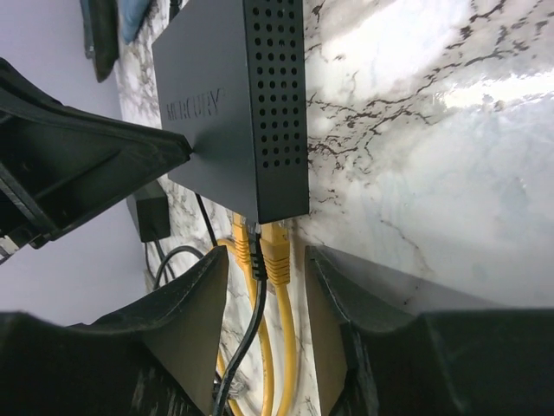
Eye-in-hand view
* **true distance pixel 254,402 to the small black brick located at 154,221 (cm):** 24.1
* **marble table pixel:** 415,130
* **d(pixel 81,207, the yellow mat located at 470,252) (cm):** can't see any yellow mat
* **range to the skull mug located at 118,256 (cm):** not found
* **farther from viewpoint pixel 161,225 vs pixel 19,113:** pixel 161,225
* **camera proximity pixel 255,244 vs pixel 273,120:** pixel 273,120
